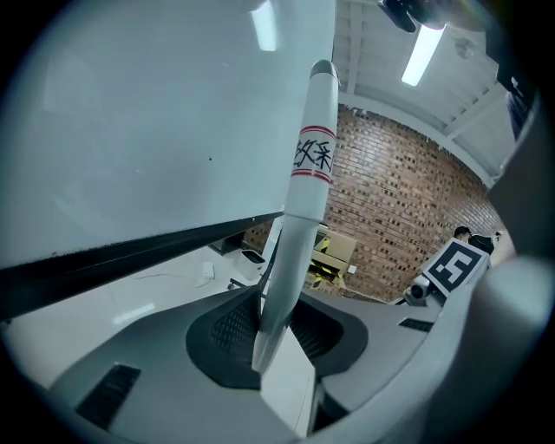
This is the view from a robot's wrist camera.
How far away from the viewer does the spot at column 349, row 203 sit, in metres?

1.433 metres

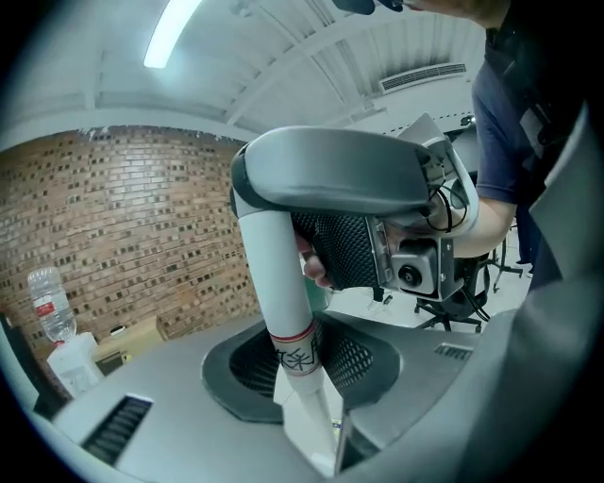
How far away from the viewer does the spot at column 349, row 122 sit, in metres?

2.373 metres

